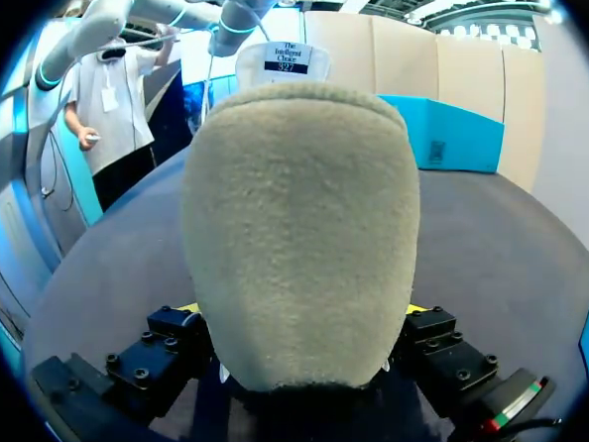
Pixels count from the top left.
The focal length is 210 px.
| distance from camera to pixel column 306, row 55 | 12.1 cm |
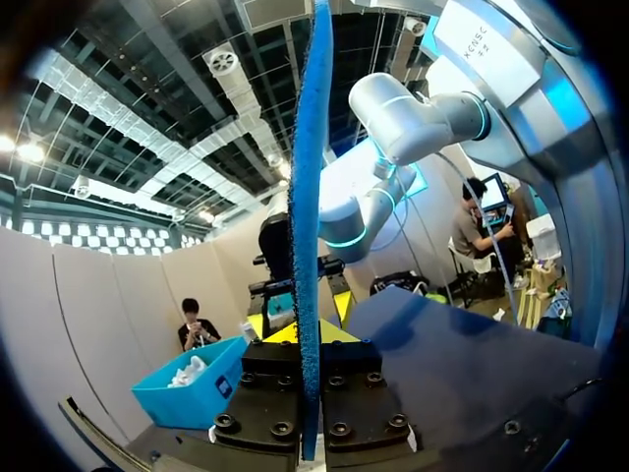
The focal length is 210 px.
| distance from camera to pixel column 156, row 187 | 416.6 cm |
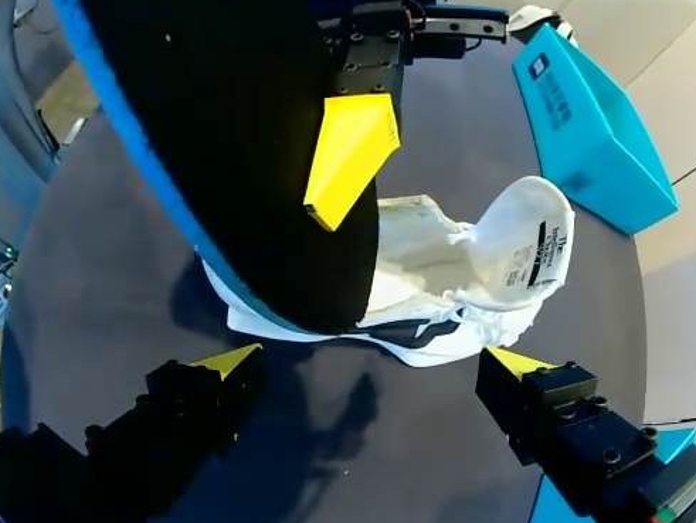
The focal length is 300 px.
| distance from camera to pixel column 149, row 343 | 20.3 cm |
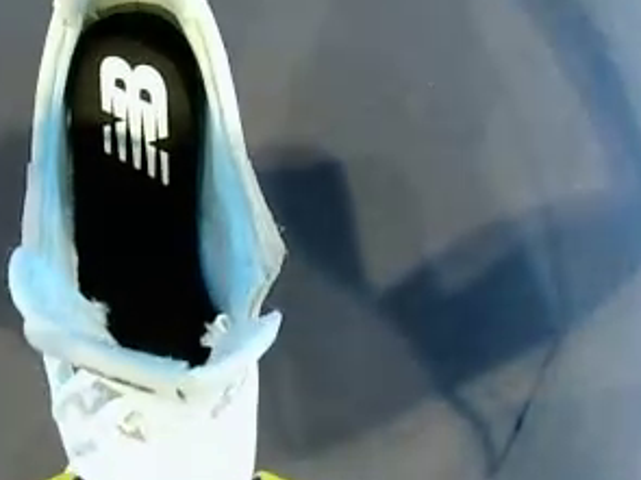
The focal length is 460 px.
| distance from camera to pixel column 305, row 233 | 26.1 cm |
